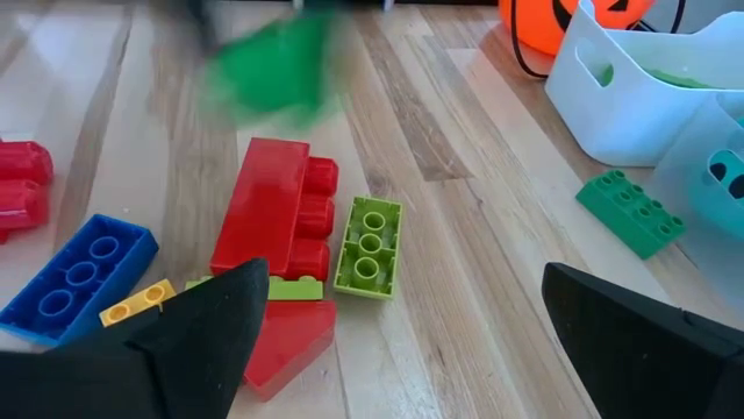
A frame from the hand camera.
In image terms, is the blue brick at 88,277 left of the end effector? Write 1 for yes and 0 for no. 1
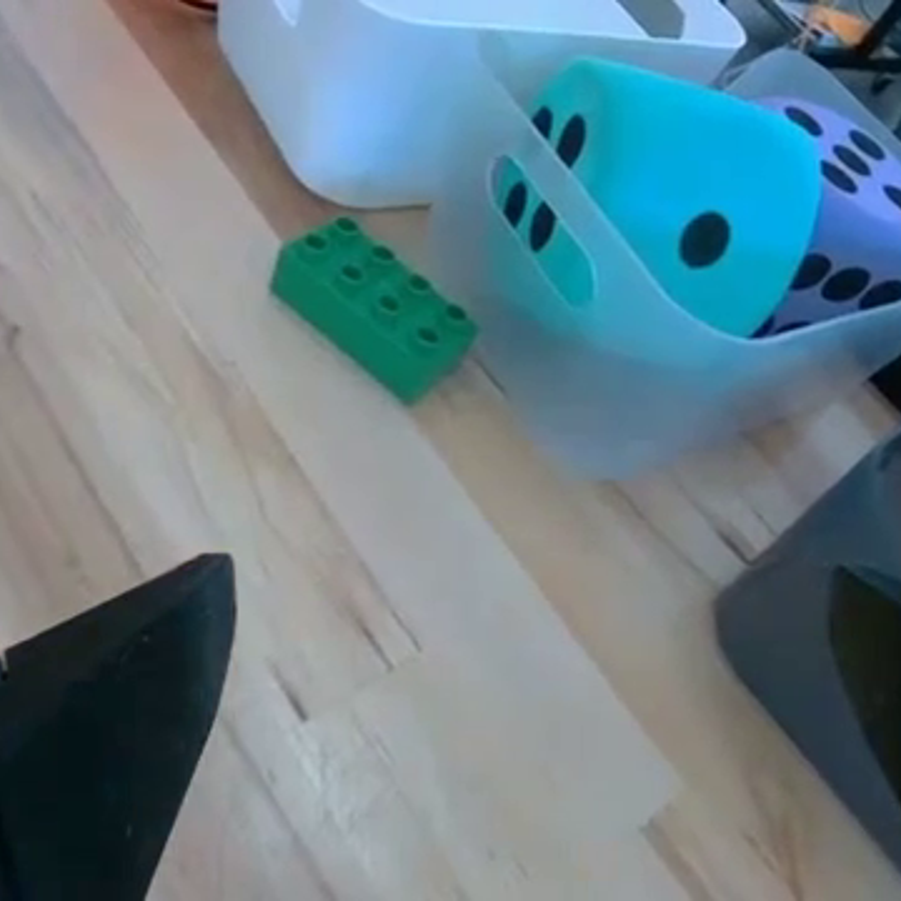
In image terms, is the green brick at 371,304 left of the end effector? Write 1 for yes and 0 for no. 1
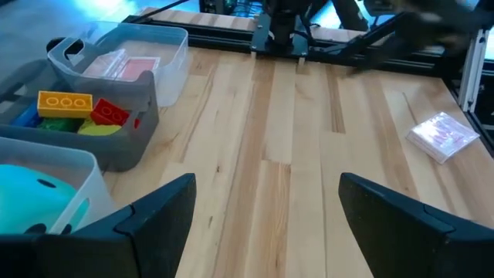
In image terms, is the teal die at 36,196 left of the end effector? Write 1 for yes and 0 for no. 1
